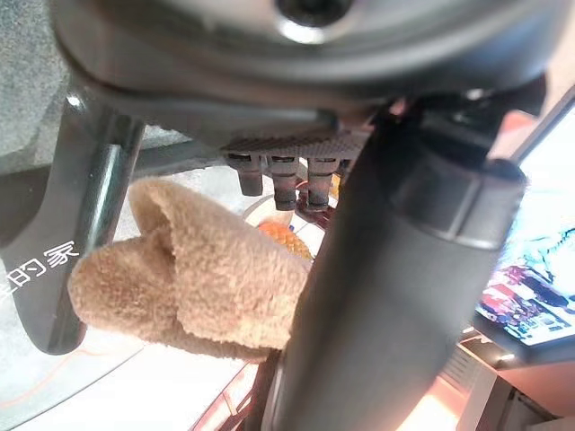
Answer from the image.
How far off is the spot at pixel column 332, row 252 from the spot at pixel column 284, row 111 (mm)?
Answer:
34
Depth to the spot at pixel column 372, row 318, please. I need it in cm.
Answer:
6.1
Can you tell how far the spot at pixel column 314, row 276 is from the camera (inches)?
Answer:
2.8
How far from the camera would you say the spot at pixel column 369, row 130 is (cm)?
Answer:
6.4
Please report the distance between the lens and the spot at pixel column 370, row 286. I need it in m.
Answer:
0.060
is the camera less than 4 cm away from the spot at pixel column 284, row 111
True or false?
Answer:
False
